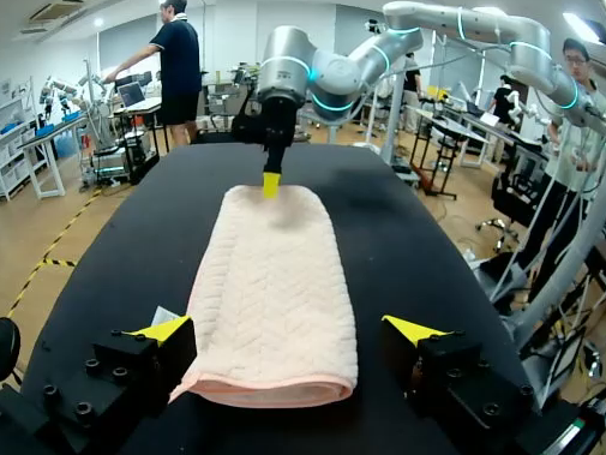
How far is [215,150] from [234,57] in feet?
12.906

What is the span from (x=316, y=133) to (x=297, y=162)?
104.24 inches

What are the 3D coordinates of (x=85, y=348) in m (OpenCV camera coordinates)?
(-0.254, 0.147, 0.192)

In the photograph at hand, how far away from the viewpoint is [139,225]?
0.396 metres

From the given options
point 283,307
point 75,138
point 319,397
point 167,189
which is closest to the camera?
point 319,397

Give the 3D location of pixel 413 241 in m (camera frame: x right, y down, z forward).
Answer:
(0.200, 0.026, 0.430)

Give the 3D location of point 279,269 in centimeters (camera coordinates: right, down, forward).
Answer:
(-2.9, 5.2, 30.9)

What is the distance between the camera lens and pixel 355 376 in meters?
0.200

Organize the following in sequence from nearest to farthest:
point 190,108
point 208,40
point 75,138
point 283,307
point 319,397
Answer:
point 319,397
point 283,307
point 190,108
point 75,138
point 208,40

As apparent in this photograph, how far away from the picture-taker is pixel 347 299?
0.281 metres

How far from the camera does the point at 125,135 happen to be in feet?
6.458

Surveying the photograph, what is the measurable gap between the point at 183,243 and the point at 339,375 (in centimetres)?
30.2

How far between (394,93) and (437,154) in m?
1.444

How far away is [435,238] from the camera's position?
44.5cm

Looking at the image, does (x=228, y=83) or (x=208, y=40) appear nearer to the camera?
(x=228, y=83)

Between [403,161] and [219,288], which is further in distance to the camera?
[403,161]

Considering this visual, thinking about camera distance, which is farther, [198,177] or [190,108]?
[190,108]

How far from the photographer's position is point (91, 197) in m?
1.703

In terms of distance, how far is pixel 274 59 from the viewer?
1.293ft

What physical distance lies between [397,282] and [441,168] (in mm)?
2735

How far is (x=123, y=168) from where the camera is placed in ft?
6.139

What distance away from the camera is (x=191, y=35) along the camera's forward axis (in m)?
1.263

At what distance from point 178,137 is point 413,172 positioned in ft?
7.143
